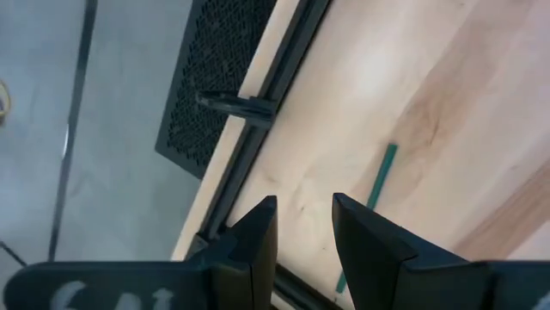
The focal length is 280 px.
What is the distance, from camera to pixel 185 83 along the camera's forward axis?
62.8 centimetres

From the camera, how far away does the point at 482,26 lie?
0.640ft

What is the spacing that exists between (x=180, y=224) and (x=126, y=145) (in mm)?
535

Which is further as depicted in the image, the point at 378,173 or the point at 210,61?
the point at 210,61

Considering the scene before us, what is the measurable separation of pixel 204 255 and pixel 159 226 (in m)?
1.726

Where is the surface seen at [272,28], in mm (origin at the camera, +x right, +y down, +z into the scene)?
(-4, -113, 242)

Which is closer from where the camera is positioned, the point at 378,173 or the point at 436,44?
the point at 436,44

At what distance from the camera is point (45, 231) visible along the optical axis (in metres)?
2.085

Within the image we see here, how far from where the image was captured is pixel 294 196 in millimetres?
280

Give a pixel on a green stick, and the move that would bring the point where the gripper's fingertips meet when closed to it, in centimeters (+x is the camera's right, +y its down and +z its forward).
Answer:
[381, 176], offset (8.0, -0.4, 13.4)

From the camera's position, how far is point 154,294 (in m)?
0.036

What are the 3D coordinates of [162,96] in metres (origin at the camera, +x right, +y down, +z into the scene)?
(-0.576, -0.308, 1.389)

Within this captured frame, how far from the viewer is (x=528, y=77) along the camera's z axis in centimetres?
19.2

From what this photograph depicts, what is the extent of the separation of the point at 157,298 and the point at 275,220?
0.177 feet

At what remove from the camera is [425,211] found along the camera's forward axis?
0.776 feet

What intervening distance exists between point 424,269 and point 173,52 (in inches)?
57.41

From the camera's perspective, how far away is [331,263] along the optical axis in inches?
11.05

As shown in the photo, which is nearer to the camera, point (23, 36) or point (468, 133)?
point (468, 133)
